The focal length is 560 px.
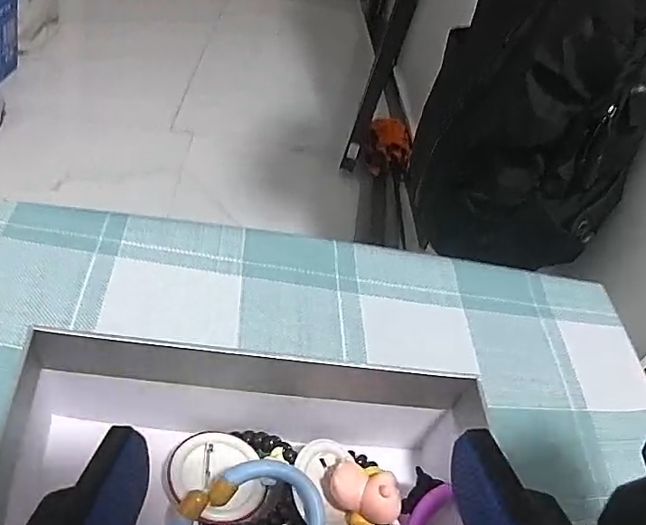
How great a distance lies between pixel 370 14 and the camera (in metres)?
2.082

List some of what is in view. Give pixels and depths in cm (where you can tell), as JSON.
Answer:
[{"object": "light blue ring", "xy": [310, 505]}, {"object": "black backpack", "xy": [560, 84], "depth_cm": 43.0}, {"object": "black bead bracelet", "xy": [264, 522]}, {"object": "teal checked tablecloth", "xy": [298, 265], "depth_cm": 33.9}, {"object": "shallow silver box", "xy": [253, 352]}]

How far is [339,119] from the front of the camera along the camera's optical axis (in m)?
1.386

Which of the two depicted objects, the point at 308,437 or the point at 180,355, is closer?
the point at 180,355

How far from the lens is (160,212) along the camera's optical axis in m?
0.970

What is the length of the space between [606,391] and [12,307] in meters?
0.359

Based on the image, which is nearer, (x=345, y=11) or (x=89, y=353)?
(x=89, y=353)

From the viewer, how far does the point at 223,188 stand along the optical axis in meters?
1.065

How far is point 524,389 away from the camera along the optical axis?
12.22 inches

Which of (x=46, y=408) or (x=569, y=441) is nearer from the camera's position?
(x=46, y=408)

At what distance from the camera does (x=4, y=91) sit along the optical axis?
1127mm

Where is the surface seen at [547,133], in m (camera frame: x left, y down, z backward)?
(-0.201, -0.117, -0.460)

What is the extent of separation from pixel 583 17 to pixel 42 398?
461 millimetres

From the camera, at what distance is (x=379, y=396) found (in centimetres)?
22.6

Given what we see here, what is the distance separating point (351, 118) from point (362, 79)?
11.06 inches

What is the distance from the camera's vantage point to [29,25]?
1239 mm

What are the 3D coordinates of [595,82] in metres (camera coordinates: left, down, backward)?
(-0.229, -0.153, -0.410)

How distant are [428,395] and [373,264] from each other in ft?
0.460
